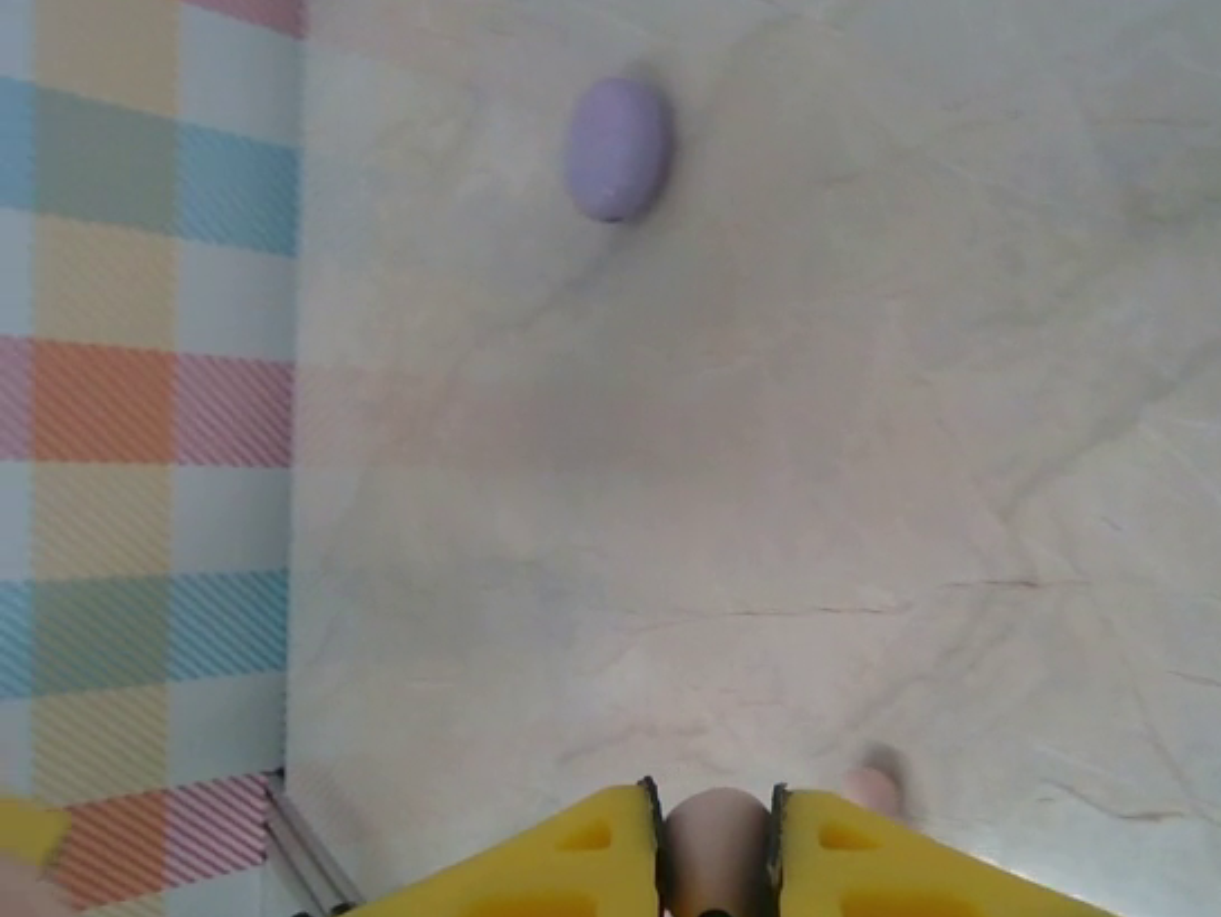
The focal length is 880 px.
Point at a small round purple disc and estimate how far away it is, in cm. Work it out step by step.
Pixel: (618, 133)
Endpoints: (607, 219), (630, 80)
Apparent size = √((630 - 607)² + (219 - 80)²) = 141 px
True size ≈ 4.6 cm
Distance = focal length · true size / apparent size = 880 · 4.6 / 141 = 28.7 cm
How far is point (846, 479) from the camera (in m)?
0.245
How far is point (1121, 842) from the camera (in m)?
0.186
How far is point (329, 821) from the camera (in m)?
0.612
